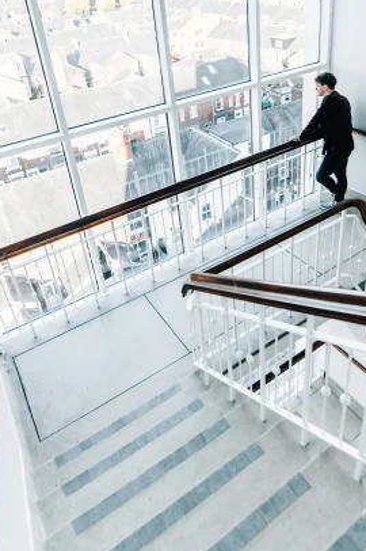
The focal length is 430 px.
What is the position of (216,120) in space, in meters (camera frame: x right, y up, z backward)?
(0.34, 1.60, -4.19)

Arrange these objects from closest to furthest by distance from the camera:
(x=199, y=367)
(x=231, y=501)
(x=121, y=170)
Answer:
1. (x=231, y=501)
2. (x=199, y=367)
3. (x=121, y=170)

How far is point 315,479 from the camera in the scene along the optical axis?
222 cm

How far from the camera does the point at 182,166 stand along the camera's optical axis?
427cm

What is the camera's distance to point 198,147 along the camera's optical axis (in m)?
4.25

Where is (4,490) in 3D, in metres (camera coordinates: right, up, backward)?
(-0.71, -0.83, -2.06)

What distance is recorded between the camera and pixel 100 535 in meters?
2.37

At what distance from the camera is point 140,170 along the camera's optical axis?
4.08 metres

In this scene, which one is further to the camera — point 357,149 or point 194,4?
point 357,149

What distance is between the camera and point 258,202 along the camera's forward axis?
15.6 ft

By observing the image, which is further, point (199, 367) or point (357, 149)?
point (357, 149)

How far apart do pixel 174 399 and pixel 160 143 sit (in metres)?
2.28

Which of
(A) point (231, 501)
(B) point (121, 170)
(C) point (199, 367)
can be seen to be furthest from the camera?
(B) point (121, 170)

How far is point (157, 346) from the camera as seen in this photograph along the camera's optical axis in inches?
140

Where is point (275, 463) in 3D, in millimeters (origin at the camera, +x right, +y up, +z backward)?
(476, -891, -2392)

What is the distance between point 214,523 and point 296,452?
0.51 m

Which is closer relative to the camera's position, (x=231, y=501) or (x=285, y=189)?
(x=231, y=501)

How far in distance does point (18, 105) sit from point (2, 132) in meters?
0.25

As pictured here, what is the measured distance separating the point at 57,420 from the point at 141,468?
0.79 metres

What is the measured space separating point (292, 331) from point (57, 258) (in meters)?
2.22

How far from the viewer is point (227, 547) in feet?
6.97

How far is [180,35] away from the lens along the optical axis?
3.55 meters

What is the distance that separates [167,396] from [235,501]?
3.00 feet
